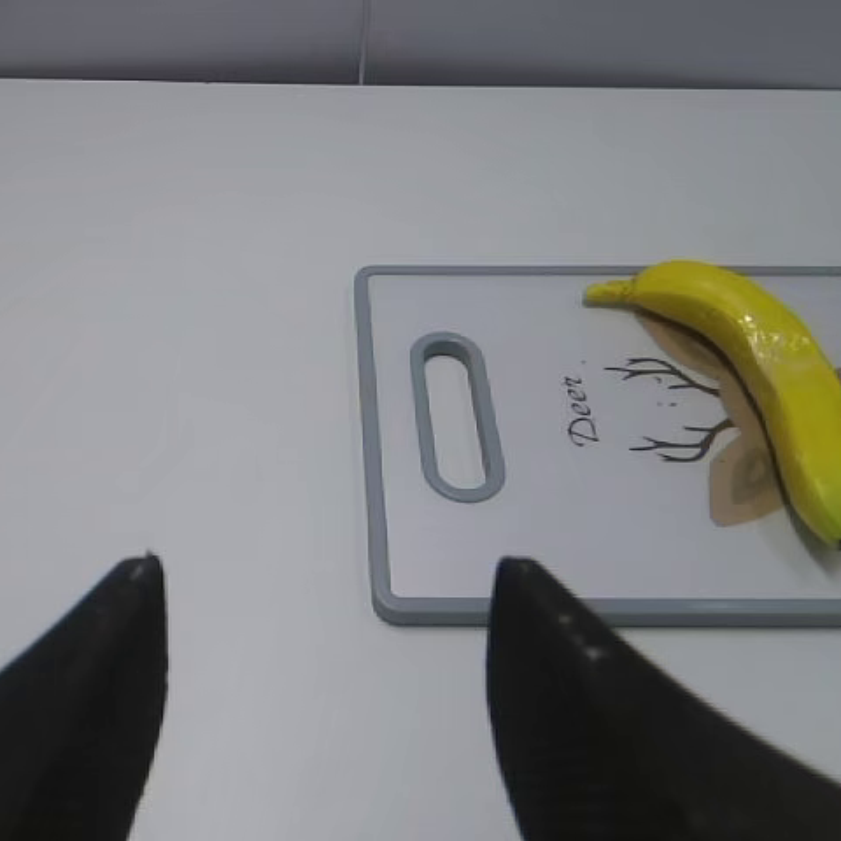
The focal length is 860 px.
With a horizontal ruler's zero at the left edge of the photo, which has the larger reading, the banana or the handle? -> the banana
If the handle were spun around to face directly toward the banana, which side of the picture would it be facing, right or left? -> right
